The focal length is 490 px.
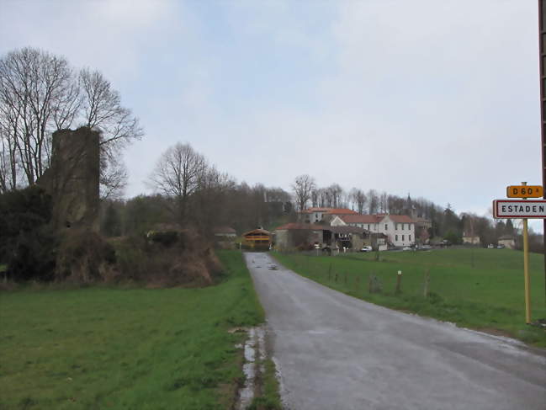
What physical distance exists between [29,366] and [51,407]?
3439 mm

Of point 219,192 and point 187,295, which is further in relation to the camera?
point 219,192

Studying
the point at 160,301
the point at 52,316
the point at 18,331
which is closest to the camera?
the point at 18,331

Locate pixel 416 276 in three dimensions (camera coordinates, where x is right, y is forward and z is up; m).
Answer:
(13.12, 45.04, -6.52)

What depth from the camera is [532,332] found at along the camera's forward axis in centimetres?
1070

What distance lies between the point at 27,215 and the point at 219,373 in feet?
108

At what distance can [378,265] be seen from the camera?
58.3m

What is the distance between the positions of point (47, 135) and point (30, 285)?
12.8 metres

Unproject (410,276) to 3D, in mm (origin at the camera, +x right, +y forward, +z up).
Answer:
(12547, 44917, -6506)

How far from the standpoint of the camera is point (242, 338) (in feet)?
37.9

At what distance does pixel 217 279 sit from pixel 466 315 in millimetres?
26547

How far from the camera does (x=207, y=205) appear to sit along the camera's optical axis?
67242 millimetres

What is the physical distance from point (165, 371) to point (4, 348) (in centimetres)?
670

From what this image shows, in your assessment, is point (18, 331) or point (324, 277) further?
point (324, 277)

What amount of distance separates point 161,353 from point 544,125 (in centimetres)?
1032

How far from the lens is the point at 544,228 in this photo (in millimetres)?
11584

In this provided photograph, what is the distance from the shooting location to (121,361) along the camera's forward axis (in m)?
10.3

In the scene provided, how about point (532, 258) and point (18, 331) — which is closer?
point (18, 331)

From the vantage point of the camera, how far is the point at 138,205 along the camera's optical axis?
67.5 m

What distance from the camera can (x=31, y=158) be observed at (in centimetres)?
3970

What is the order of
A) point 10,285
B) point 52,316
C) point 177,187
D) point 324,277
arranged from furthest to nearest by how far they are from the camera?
point 177,187 → point 324,277 → point 10,285 → point 52,316

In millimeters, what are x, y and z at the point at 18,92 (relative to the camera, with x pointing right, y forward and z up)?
(-19396, 37670, 8604)

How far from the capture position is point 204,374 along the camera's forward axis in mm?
7507
